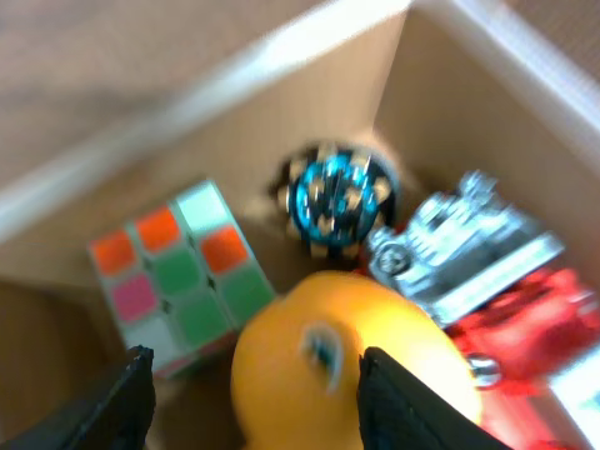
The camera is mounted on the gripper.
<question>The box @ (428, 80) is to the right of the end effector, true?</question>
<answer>Yes.</answer>
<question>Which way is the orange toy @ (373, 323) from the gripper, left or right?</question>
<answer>right</answer>
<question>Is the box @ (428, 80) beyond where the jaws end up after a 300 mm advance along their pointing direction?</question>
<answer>No.</answer>
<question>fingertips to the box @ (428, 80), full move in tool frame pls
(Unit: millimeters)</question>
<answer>78 right, 52 up, 114 forward</answer>
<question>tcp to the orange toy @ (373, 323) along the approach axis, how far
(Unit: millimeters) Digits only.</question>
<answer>10</answer>
